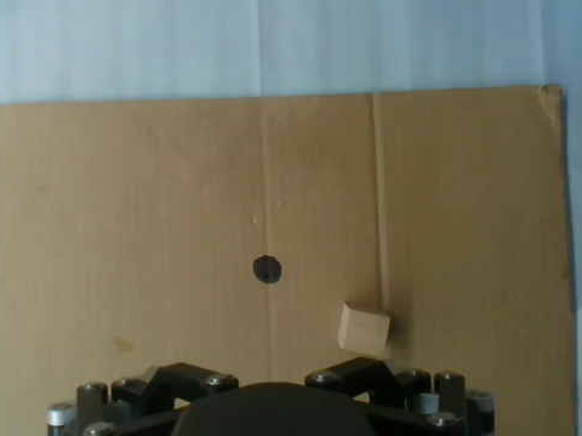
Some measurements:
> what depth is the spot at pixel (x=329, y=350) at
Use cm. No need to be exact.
42 cm
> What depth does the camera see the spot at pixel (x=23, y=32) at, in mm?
413 mm
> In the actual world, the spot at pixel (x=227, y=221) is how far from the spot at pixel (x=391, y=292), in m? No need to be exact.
0.14 m
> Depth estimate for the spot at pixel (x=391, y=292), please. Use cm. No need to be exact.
42 cm
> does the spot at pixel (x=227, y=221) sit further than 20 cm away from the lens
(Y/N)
Y
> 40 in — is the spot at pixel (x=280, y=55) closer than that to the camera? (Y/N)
Y
